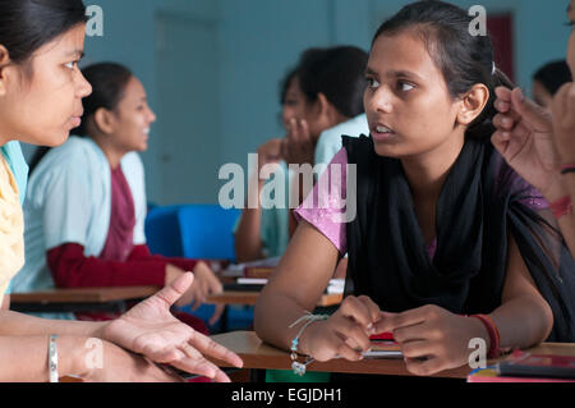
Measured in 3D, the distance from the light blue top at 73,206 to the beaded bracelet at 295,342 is 3.6 feet.
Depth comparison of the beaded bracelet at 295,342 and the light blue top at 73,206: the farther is the light blue top.
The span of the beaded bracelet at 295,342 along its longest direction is 0.3 feet.
